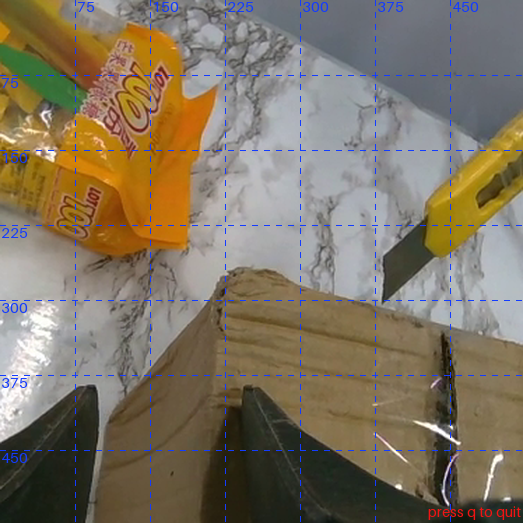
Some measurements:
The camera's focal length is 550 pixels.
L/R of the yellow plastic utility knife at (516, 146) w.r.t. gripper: right
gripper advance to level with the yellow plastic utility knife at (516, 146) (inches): 2.2
